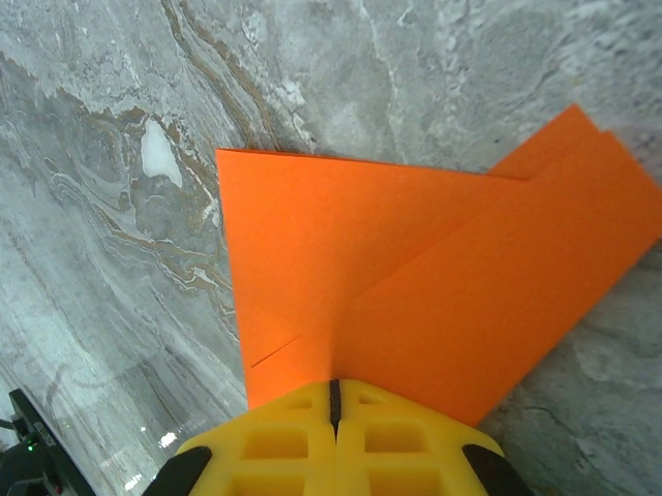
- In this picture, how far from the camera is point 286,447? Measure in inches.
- 2.8 inches
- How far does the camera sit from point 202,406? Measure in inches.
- 5.9 inches
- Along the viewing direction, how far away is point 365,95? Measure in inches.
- 2.7 inches
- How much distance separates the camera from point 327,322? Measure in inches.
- 3.5 inches
